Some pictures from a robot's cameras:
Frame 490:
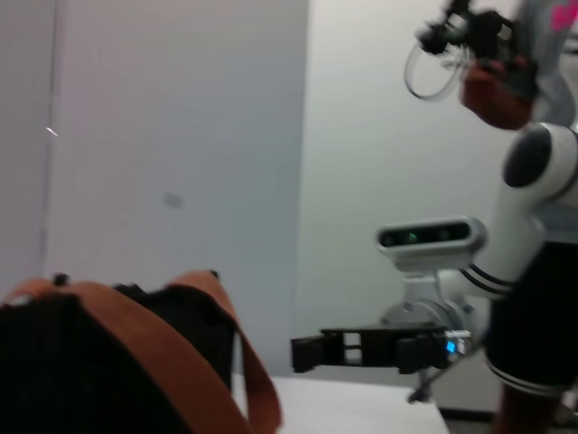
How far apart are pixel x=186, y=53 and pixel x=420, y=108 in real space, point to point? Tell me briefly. The distance is about 118 cm.
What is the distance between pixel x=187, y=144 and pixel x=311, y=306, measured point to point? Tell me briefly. It's about 112 cm.
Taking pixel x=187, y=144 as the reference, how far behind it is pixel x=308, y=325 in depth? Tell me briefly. About 103 cm.
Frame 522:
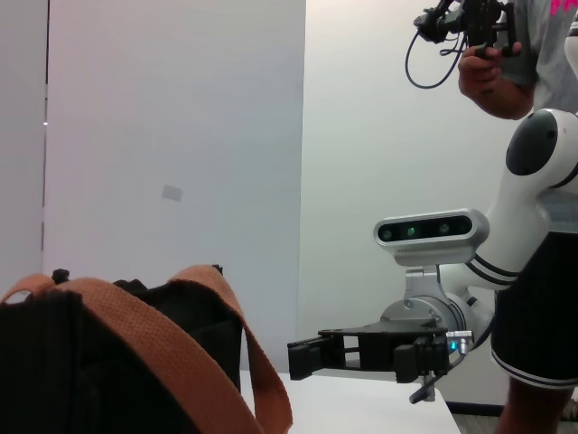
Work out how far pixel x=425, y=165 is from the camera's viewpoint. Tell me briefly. Its depth is about 185 cm.
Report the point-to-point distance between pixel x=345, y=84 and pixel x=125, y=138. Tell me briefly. ~117 cm
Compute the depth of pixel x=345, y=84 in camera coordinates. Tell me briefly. Looks like 185 cm.
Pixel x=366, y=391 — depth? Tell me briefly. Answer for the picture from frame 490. 76 cm or so.
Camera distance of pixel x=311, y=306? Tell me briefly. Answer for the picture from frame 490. Looks like 185 cm.
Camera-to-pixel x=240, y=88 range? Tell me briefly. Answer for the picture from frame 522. I'd estimate 82 cm.
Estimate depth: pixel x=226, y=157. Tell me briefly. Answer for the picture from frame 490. 83 cm.
